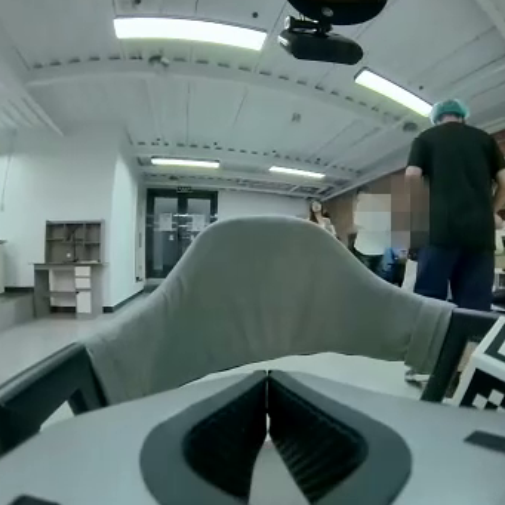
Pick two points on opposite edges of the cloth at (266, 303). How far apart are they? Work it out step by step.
True span: about 26.0 cm
Endpoints: (257, 217), (272, 359)
Span in the image = sqrt((272 - 257)^2 + (359 - 217)^2) = 143 px
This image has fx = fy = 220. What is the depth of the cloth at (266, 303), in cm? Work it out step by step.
Depth = focal length * true span / span in the image = 220 * 26.0 / 143 = 40.0 cm
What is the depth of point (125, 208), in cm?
333.5
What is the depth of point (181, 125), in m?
3.077
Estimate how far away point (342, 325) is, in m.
0.372
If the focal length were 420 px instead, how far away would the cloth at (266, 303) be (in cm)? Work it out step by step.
Depth = focal length * true span / span in the image = 420 * 26.0 / 143 = 76.4 cm
